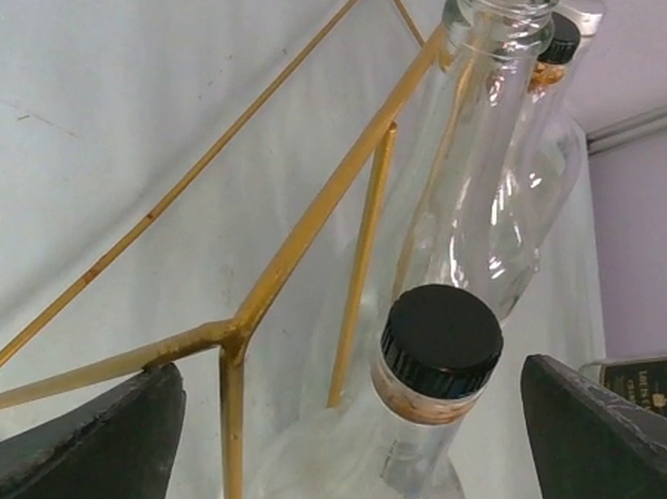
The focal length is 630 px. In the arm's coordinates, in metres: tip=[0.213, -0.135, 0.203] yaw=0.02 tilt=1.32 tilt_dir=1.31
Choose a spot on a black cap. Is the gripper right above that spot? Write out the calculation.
Black cap: pixel (444, 332)
Spot straight below the gripper: (15, 429)
Error right in the image: about 0.014 m
Error up in the image: about 0.010 m
Image right, in the arm's axes = (cos(yaw), sin(yaw)) = (cos(0.02), sin(0.02)) = (1.000, 0.020)
Image up, in the arm's axes = (-sin(yaw), cos(yaw)) = (-0.020, 1.000)
Move = error right * image right + error up * image up = 0.014 * (1.000, 0.020) + 0.010 * (-0.020, 1.000) = (0.014, 0.010) m
New position = tip + move = (0.213, -0.135) + (0.014, 0.010) = (0.227, -0.125) m
Length of the move = sqrt(0.014^2 + 0.010^2) = 0.017 m
Lined up (within 0.02 m)? 0.017 < 0.02, so yes
